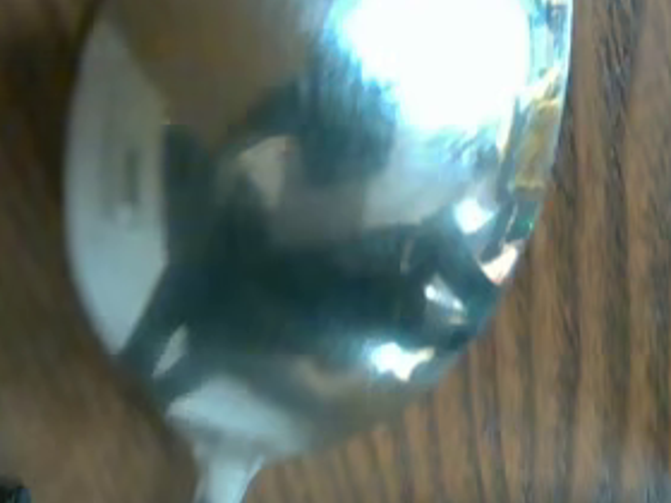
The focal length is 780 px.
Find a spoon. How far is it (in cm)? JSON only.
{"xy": [317, 106], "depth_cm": 7.2}
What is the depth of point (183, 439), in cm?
9.4
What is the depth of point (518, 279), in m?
0.085
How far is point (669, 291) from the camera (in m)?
0.087
